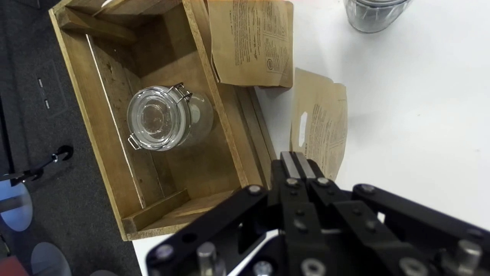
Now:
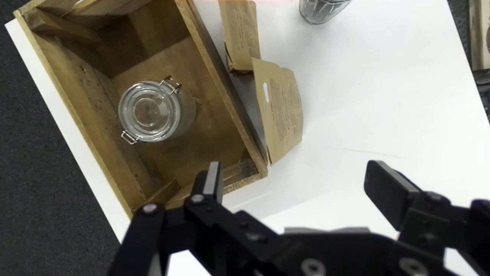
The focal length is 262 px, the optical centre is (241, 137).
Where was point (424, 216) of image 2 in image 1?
on the gripper
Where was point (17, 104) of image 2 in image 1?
hidden
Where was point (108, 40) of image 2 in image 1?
[143, 40]
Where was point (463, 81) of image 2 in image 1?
out of view
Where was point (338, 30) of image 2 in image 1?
[397, 42]
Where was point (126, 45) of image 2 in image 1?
[158, 45]
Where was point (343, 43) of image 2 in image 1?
[402, 60]
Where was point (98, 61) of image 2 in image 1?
[131, 60]
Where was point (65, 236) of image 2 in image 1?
hidden
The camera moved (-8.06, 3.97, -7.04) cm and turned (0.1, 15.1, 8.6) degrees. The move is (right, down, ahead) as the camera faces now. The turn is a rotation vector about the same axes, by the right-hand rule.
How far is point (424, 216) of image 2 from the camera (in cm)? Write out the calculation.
Match in image 1: it moves with the camera, so can't triangulate
Depth by eye ~ 9.5 cm
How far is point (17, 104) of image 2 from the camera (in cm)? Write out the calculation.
Match in image 1: hidden, so can't triangulate
Depth by eye ~ 136.2 cm
